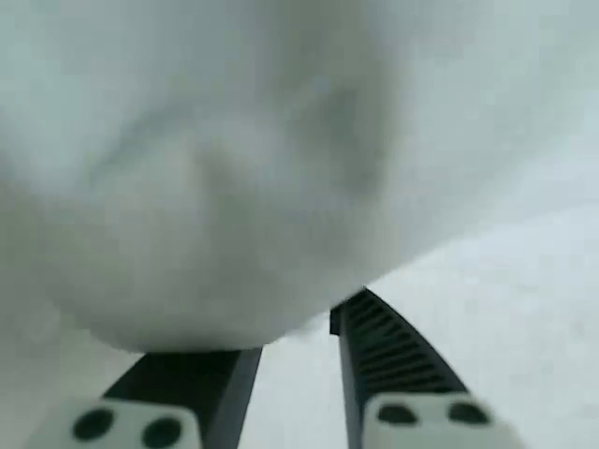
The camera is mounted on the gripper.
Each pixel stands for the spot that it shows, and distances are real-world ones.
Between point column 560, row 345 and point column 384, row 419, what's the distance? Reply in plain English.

11.1 centimeters or so.

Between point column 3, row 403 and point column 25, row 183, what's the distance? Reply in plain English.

7.7 centimeters or so.

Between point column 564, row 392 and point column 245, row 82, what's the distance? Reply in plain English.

16.4 centimeters or so.

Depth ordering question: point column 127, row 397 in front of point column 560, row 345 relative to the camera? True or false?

true

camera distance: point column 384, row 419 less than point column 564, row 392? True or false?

true

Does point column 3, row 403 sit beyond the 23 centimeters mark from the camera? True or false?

false

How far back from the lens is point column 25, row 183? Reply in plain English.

Maybe 13.5 centimeters.

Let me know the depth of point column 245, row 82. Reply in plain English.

Close to 14.2 centimeters.

